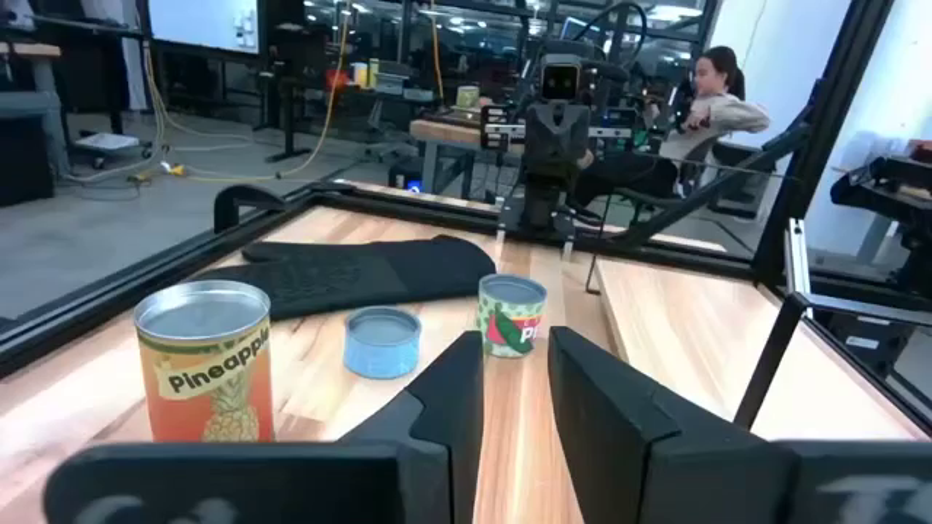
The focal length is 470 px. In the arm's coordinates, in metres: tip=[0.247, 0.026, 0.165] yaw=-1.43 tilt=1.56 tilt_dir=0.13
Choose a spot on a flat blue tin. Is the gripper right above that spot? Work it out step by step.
Flat blue tin: at (382, 345)
Where the gripper would land: below the picture
Offset right in the picture ≈ -0.059 m
Offset up in the picture ≈ 0.233 m
Picture right, in the arm's axes = (cos(yaw), sin(yaw)) = (cos(-1.43), sin(-1.43)) = (0.140, -0.990)
Picture up, in the arm's axes = (-sin(yaw), cos(yaw)) = (0.990, 0.140)
Move = offset right × picture right + offset up × picture up = -0.059 × (0.140, -0.990) + 0.233 × (0.990, 0.140) = (0.222, 0.091) m
New position = tip + move = (0.247, 0.026) + (0.222, 0.091) = (0.469, 0.117) m
Distance to move = √(0.222² + 0.091²) = 0.240 m
Lined up (within 0.02 m)? 0.240 ≥ 0.02, so no
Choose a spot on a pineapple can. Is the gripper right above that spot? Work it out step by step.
Pineapple can: at (204, 363)
Where the gripper would land: below the picture
Offset right in the picture ≈ -0.133 m
Offset up in the picture ≈ 0.111 m
Picture right, in the arm's axes = (cos(yaw), sin(yaw)) = (cos(-1.43), sin(-1.43)) = (0.140, -0.990)
Picture up, in the arm's axes = (-sin(yaw), cos(yaw)) = (0.990, 0.140)
Move = offset right × picture right + offset up × picture up = -0.133 × (0.140, -0.990) + 0.111 × (0.990, 0.140) = (0.091, 0.147) m
New position = tip + move = (0.247, 0.026) + (0.091, 0.147) = (0.338, 0.173) m
Distance to move = √(0.091² + 0.147²) = 0.173 m
Lined up (within 0.02 m)? 0.173 ≥ 0.02, so no
